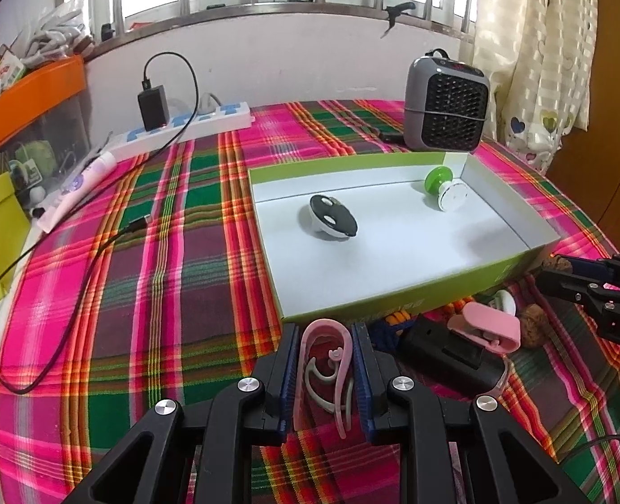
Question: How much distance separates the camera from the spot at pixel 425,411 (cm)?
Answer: 6.0 centimetres.

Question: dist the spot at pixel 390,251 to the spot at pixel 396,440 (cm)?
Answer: 15.2 centimetres.

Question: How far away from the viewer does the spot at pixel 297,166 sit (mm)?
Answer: 231 millimetres.

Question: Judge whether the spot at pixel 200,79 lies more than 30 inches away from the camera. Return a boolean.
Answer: False

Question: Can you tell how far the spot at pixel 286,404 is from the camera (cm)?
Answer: 7.1 centimetres.

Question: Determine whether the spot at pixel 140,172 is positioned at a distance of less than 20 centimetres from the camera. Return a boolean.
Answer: False

